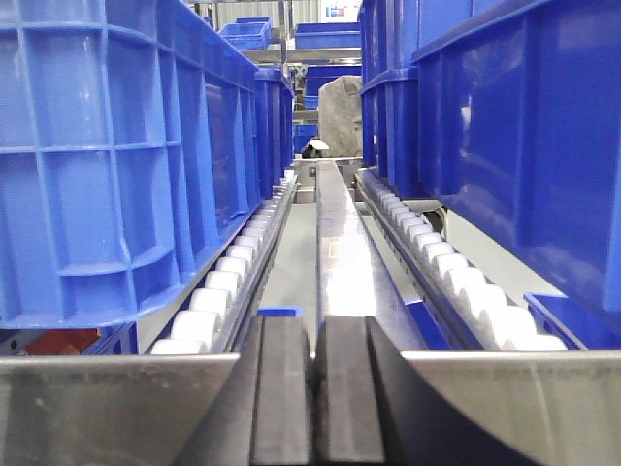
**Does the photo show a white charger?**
no

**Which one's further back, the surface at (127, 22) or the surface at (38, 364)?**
Looks like the surface at (127, 22).

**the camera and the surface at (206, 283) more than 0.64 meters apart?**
no

